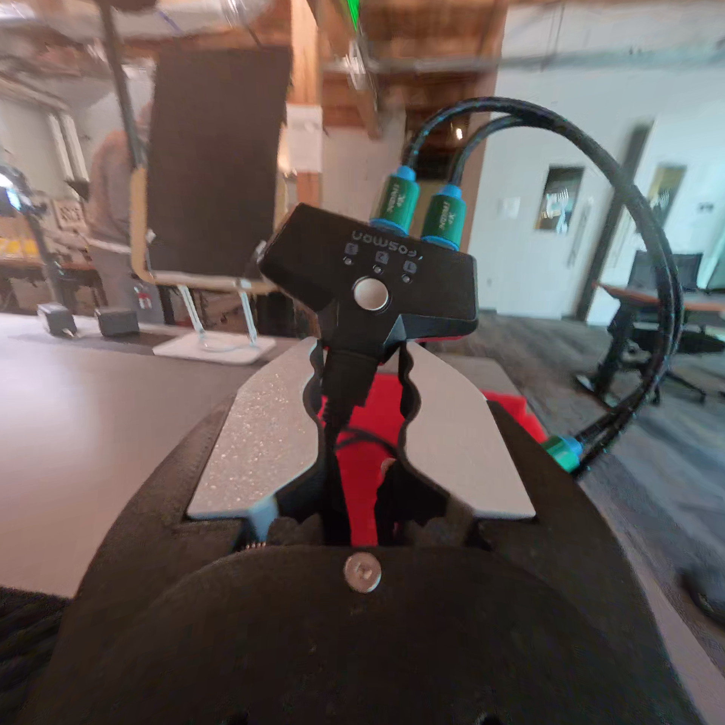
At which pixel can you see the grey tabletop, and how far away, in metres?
[78, 412], 0.437 metres

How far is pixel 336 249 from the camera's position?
0.131 m

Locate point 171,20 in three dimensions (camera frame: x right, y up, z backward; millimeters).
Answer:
(-1643, 2950, -2624)

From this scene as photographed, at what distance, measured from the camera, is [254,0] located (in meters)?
2.364

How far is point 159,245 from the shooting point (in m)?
0.626

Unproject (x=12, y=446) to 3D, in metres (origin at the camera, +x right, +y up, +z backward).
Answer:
(-0.420, -0.100, -0.365)

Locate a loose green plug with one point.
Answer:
[561, 451]

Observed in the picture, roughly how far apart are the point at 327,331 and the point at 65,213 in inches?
177.40

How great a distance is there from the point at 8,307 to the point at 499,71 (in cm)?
557.5

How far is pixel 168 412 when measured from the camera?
450 millimetres

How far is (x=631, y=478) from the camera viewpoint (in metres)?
1.418

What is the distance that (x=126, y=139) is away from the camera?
1412 millimetres

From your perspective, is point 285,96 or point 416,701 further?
point 285,96

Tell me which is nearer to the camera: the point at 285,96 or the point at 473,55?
the point at 285,96

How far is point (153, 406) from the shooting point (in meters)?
0.464

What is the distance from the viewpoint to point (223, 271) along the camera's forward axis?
1.989ft

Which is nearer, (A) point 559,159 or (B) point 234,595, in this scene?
(B) point 234,595

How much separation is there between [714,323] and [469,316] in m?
2.362

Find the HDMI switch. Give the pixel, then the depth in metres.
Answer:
(372, 274), 0.128 metres

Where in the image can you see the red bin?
(520, 409)

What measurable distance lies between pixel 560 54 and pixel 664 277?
4.853 meters
